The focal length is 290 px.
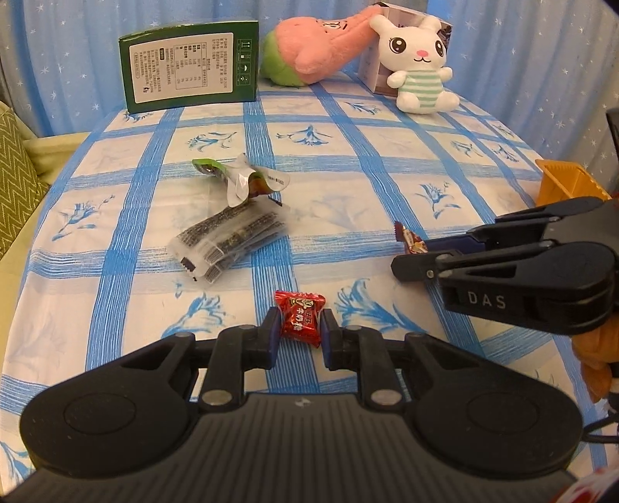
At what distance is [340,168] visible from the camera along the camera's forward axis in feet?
0.941

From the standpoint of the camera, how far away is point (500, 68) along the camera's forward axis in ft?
1.854

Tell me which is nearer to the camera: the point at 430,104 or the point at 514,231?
the point at 514,231

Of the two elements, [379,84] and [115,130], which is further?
[379,84]

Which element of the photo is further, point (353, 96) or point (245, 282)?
point (353, 96)

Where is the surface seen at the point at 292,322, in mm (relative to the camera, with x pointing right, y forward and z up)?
(-5, 151, -41)

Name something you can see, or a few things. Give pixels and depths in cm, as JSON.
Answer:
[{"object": "crumpled green packet", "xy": [242, 178], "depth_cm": 17.6}, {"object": "pink plush", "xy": [321, 47], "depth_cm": 38.2}, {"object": "white bunny plush", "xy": [420, 66], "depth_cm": 36.9}, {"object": "bench", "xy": [348, 163], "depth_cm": 29.4}, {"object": "red candy", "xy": [300, 319], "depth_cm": 15.1}, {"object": "green box", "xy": [190, 66], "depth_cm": 32.5}]

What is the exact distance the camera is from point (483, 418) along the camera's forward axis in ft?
0.149

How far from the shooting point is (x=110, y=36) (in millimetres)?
542

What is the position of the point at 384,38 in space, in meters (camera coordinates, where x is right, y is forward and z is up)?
(0.133, 0.365, 0.332)

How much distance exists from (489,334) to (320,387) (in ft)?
0.434

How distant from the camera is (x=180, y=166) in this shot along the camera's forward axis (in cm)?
26.4

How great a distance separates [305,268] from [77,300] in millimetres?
169

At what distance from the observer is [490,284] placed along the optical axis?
9.9 cm

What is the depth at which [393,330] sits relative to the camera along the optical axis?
0.570 feet

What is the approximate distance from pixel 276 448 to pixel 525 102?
0.983 m

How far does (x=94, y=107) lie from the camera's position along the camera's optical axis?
72.2cm

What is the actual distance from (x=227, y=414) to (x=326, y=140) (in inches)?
12.31
